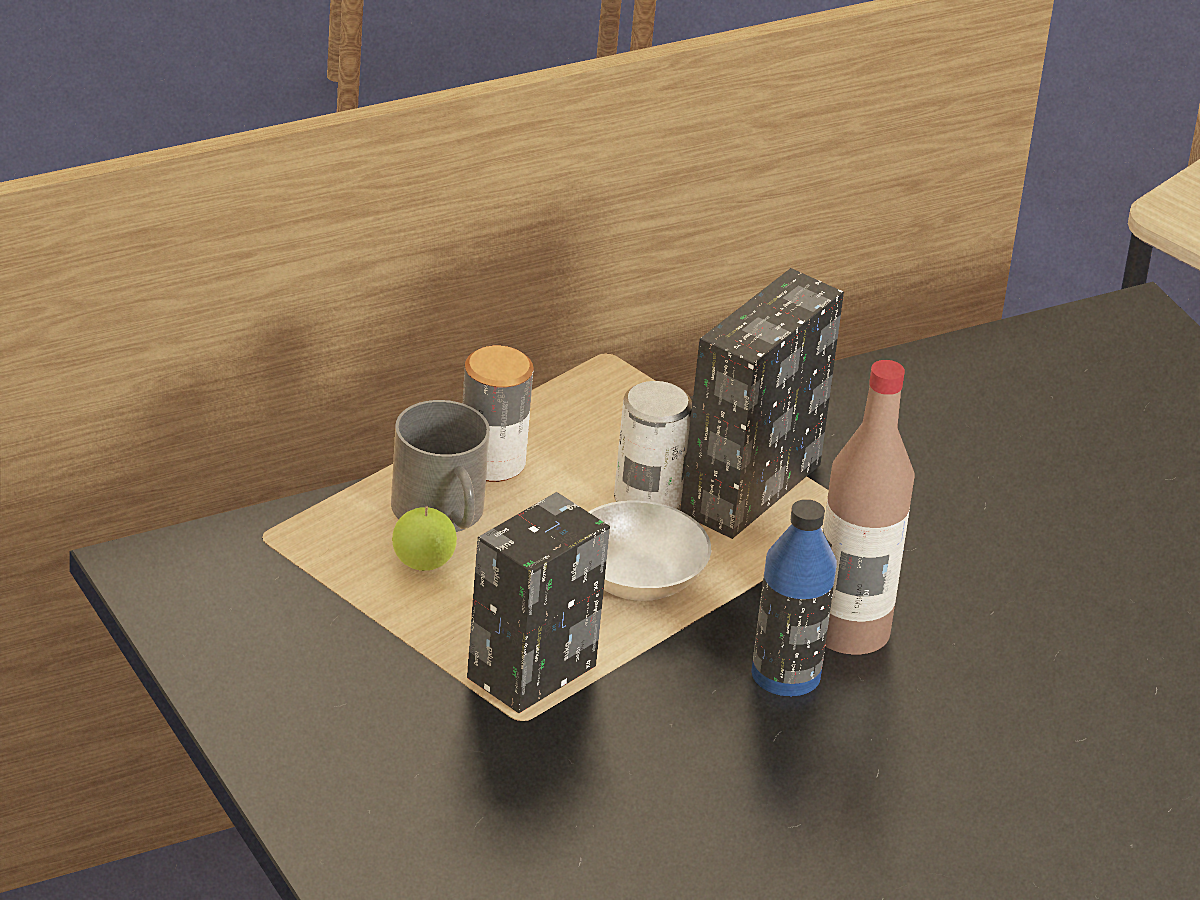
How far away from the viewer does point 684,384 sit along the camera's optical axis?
4600 millimetres

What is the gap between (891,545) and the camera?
3.848 meters

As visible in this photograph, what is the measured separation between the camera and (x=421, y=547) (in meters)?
3.929

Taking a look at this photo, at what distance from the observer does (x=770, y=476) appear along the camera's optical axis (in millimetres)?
4055

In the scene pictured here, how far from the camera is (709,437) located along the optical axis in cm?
399.4

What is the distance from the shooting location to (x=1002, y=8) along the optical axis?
14.767ft

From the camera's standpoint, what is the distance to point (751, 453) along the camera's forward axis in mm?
3995

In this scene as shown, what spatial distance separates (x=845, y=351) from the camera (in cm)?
469.1

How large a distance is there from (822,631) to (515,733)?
11.69 inches

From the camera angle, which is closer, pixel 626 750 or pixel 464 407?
pixel 626 750

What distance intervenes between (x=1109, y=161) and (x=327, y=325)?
6.284 feet

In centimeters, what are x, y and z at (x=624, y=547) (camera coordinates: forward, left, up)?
(400.6, -2.3, -9.3)

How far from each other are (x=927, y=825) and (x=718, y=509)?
1.461ft

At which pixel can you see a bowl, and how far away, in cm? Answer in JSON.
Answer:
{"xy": [651, 549], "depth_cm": 400.6}

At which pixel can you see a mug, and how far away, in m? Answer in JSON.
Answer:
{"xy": [441, 461], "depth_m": 3.960}

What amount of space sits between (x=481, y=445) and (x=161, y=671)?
0.386 meters

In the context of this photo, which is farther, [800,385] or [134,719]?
[134,719]

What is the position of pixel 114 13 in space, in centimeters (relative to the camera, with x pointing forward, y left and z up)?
(602.7, 69.8, 62.7)

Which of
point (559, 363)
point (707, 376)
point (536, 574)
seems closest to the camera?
point (536, 574)
